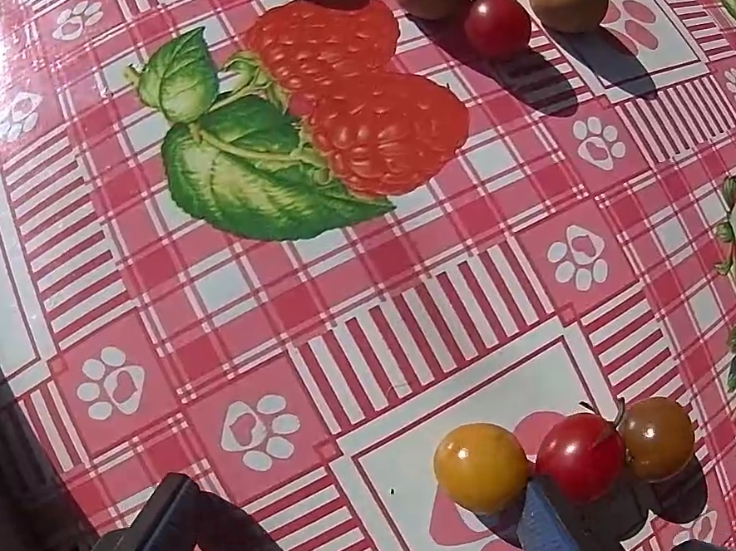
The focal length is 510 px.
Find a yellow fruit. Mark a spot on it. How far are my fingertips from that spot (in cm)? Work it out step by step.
Where the fingertips would meet: pixel (353, 471), depth ~ 13.1 cm
Yellow fruit: pixel (480, 464), depth ~ 11.0 cm
Forward = object depth - fingertip depth = 11.0 - 13.1 = -2.1 cm
Right of the fingertips ~ 2.8 cm
Down from the fingertips ~ -0.6 cm
Distance = sqrt(forward**2 + right**2 + down**2) = sqrt((-2.1)**2 + 2.8**2 + (-0.6)**2) = 3.6 cm
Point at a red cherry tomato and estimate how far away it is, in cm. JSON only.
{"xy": [582, 453], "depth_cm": 10.9}
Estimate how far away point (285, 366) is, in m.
0.123
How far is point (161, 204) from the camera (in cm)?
12.5
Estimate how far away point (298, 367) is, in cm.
12.3
